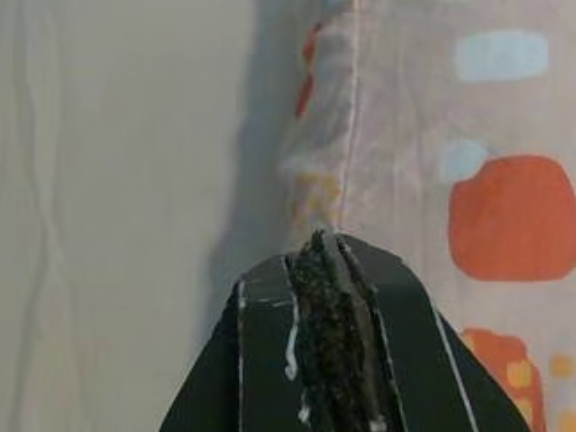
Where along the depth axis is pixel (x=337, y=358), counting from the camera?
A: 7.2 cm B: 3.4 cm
A
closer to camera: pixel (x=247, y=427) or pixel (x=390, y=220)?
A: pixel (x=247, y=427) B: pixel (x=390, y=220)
A
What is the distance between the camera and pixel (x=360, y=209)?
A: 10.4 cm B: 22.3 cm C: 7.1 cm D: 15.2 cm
B
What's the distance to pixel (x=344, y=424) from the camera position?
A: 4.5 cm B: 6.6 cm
B
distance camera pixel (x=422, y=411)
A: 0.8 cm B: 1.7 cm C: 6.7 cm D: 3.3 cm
C
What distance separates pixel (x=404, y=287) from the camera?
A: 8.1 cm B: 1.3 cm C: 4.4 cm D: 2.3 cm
A
